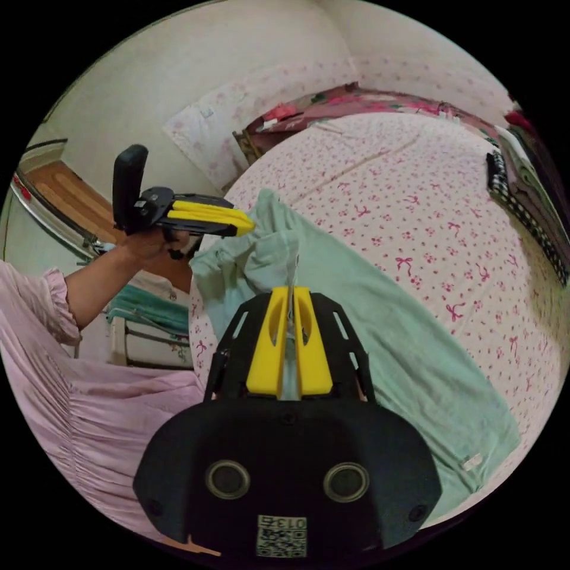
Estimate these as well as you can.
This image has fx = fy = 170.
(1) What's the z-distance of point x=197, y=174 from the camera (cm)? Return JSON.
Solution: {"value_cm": 126.6}
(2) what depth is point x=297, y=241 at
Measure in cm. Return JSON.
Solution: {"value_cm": 26.7}
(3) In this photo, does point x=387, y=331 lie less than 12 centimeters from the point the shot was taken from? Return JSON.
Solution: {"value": false}
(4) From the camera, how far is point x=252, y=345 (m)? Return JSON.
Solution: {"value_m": 0.076}
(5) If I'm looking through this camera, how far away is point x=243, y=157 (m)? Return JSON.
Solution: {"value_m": 1.356}
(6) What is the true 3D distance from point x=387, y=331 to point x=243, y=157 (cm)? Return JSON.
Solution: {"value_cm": 191.1}
